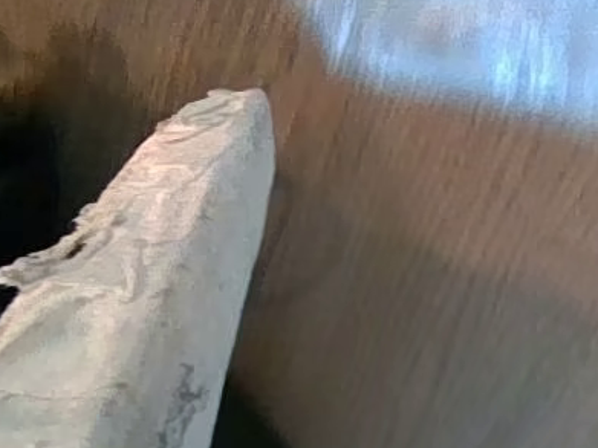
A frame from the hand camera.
In three-dimensional space, how far apart are the spot at pixel (294, 441) and the spot at pixel (441, 164), in mm? A rough figure will do. Answer in JSON.
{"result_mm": 220}
At what distance from the camera does the spot at pixel (294, 441) appear, in mm? A rough figure will do. Answer in JSON.
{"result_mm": 648}
Q: distance between the spot at pixel (42, 136) and the spot at pixel (309, 66), in mm? A rough figure will do. Answer in JSON.
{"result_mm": 141}
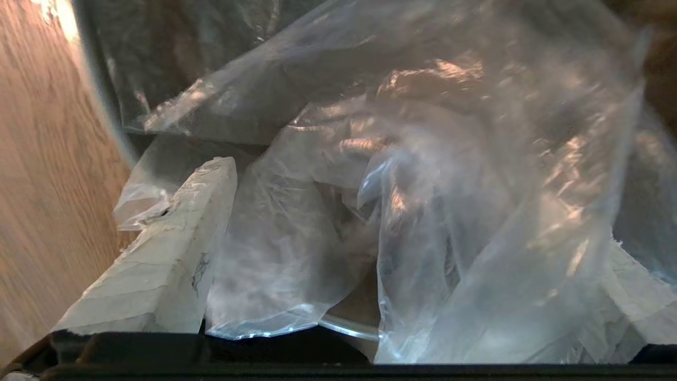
In three-dimensional space, how far apart are the spot at pixel (30, 161) and the spot at pixel (28, 90), in mm? A rough figure will do. Answer in JSON.
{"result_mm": 131}
At what distance from the camera does the spot at pixel (33, 88) appear, in mm? A rough figure will do. Answer in JSON.
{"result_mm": 497}
Q: distance between the spot at pixel (76, 137) and the spot at pixel (72, 64), in mm? A rough figure will do. Answer in JSON.
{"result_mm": 115}
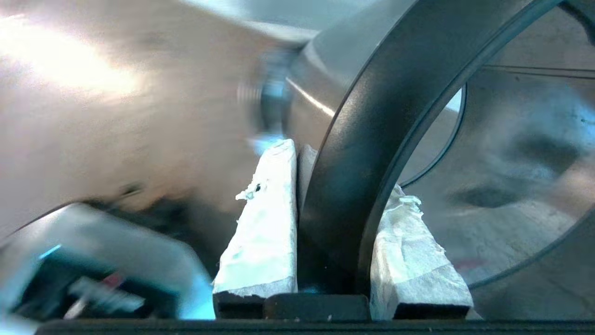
In three-dimensional space, how far apart are the spot at pixel (121, 40) and the spot at pixel (69, 80), in mm? A rough figure will do. Answer in JSON.
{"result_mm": 179}
At what distance from the camera does the spot at pixel (101, 17) appear, in mm? A rough figure will do. Answer in JSON.
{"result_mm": 783}
Q: distance between the spot at pixel (141, 180) and the spot at pixel (198, 66), in mm? A rough figure will do. Answer in JSON.
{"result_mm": 349}
